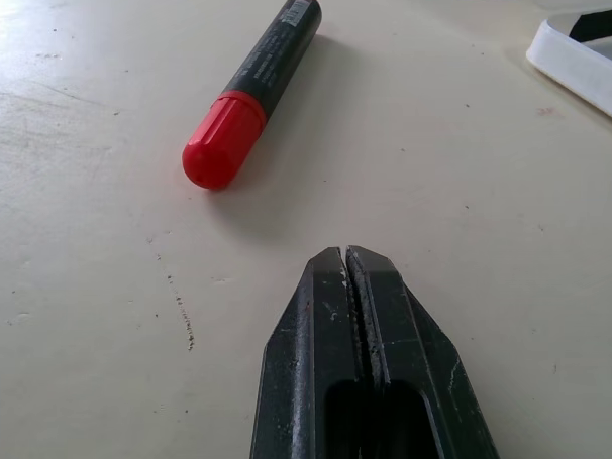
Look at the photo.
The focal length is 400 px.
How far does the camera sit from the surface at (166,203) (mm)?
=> 115
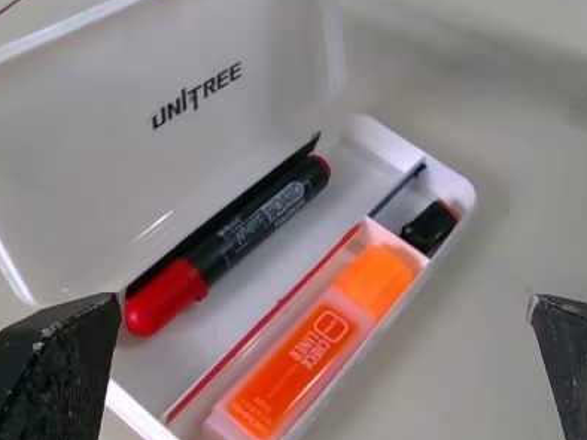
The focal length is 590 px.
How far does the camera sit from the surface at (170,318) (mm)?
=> 218
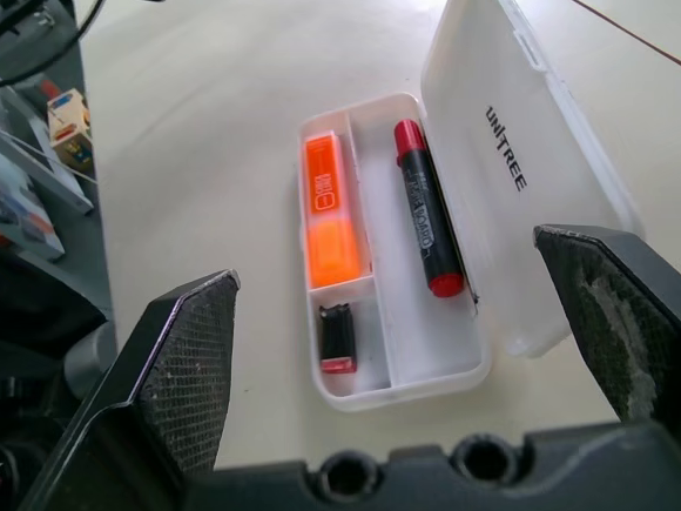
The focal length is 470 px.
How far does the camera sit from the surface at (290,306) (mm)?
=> 264
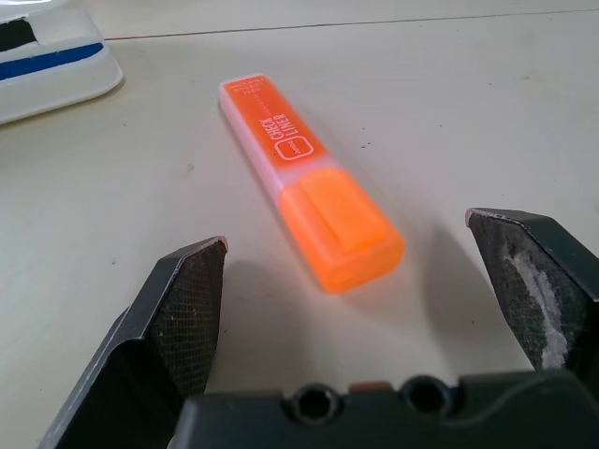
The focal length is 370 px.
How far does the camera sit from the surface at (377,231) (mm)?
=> 98
